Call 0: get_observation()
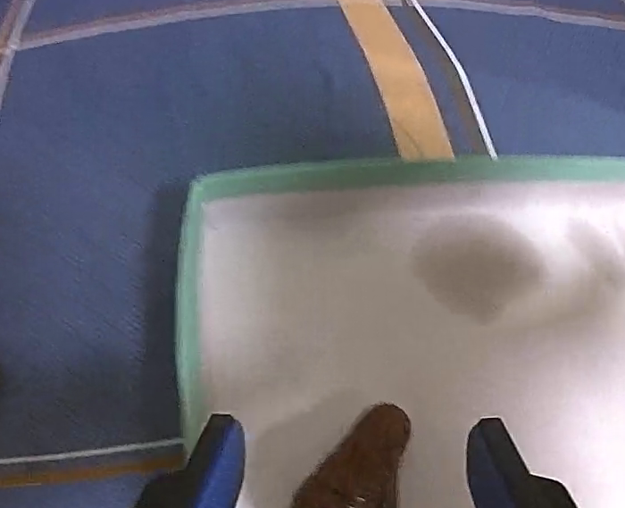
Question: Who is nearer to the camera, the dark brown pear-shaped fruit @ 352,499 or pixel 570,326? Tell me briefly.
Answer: The dark brown pear-shaped fruit @ 352,499 is the nearer one.

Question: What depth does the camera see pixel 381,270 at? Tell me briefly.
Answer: 8.4 inches, roughly.

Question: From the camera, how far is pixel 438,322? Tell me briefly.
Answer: 8.1 inches.

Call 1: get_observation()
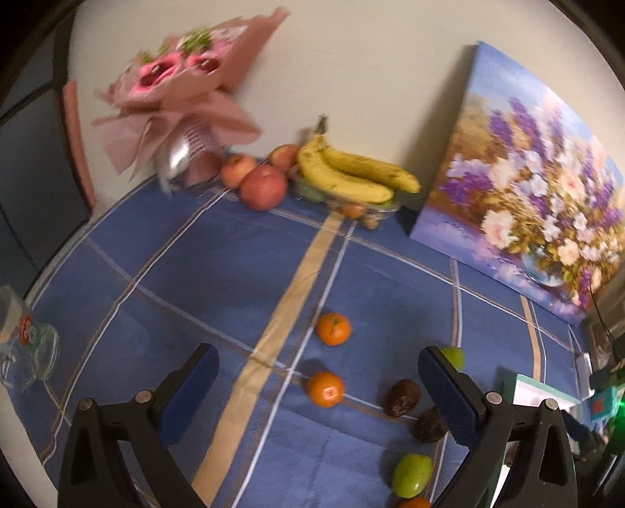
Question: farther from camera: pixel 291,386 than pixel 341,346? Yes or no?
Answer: No

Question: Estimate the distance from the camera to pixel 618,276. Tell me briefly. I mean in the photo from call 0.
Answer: Approximately 8.7 inches.

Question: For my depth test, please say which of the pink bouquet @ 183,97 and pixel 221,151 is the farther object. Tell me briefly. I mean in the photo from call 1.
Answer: That's pixel 221,151.

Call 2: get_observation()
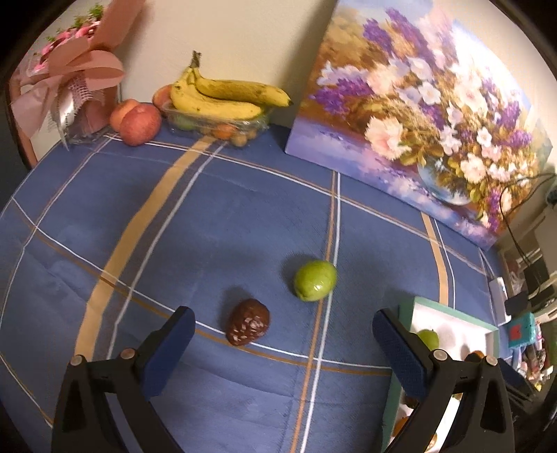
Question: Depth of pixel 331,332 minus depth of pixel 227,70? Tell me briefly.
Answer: -3.5 inches.

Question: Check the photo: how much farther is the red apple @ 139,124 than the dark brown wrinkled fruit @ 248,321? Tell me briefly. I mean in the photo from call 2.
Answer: By about 3.1 inches.

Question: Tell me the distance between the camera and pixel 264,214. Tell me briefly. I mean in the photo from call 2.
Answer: The camera is 10.1 inches from pixel 264,214.

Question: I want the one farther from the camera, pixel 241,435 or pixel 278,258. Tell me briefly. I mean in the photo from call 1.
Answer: Pixel 278,258 is further.

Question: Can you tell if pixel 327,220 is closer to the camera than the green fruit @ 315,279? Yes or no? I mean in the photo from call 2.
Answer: No

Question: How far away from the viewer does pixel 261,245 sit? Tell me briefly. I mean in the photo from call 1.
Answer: I'd estimate 13.0 inches.

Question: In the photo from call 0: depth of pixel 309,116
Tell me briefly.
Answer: 9.7 inches or so.

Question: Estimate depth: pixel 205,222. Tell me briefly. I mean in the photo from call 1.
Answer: Maybe 13.5 inches.

